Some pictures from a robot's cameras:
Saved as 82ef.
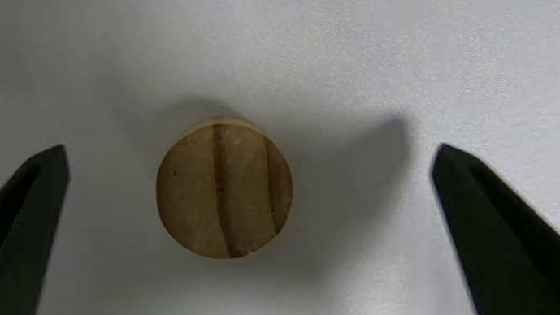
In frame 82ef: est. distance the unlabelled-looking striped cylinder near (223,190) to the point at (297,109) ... 1.4 in
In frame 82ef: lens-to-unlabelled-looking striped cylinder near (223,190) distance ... 4.9 in
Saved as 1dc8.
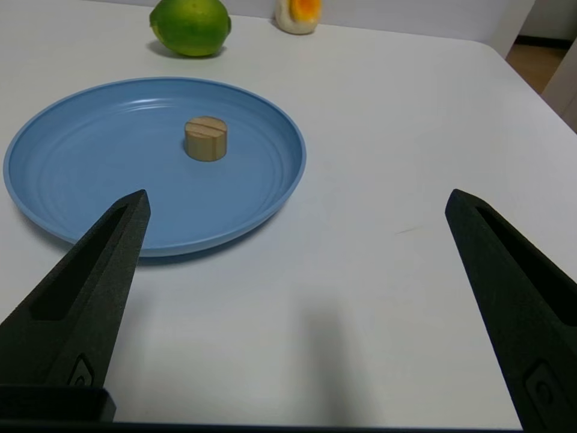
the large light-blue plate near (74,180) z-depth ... 10.2 in
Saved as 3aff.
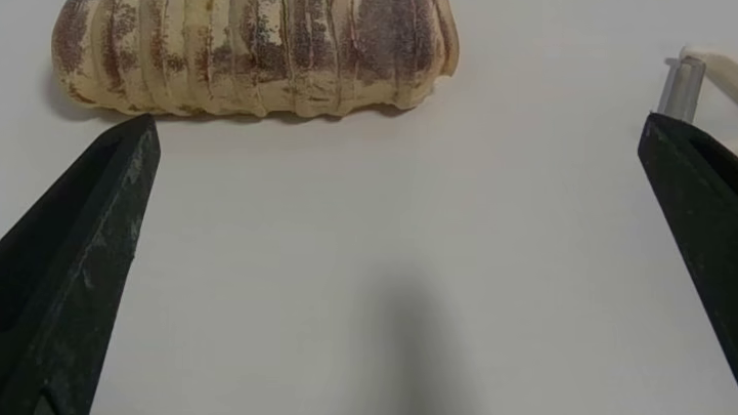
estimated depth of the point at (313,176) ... 10.9 in
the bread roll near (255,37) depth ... 10.1 in
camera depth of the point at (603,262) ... 9.9 in
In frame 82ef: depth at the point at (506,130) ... 6.1 in
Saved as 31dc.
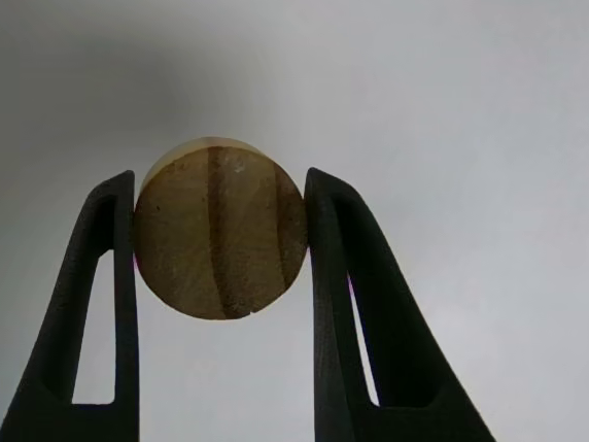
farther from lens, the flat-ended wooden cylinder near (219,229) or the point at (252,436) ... the point at (252,436)
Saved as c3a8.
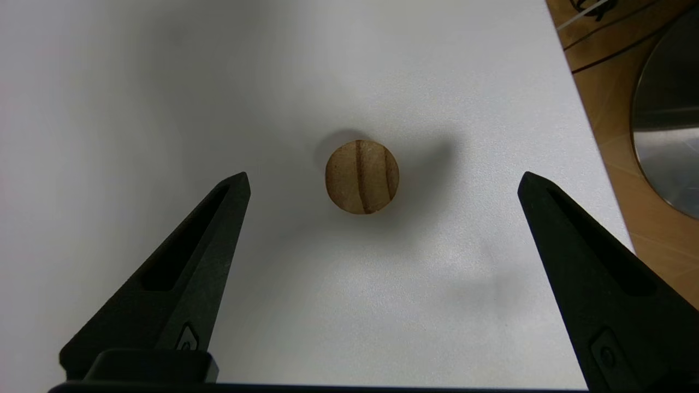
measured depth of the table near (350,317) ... 7.2 in
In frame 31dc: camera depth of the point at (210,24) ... 8.8 in
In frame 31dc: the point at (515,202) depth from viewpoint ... 9.7 in
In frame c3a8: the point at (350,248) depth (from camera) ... 7.0 in
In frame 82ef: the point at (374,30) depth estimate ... 5.8 in
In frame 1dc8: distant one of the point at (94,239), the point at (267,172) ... the point at (267,172)
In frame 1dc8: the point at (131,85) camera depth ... 12.7 in
